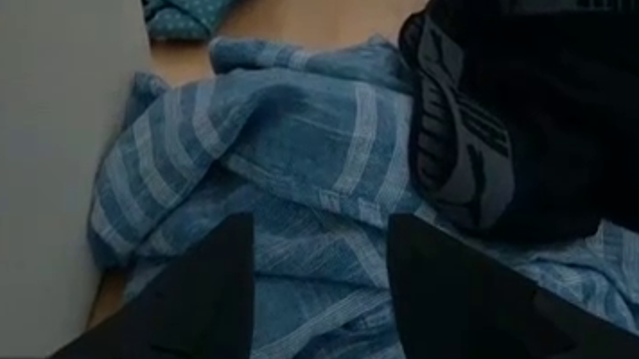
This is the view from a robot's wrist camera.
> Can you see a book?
no
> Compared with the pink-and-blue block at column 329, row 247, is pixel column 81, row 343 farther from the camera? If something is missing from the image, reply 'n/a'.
n/a
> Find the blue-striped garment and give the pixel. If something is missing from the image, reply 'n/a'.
column 304, row 173
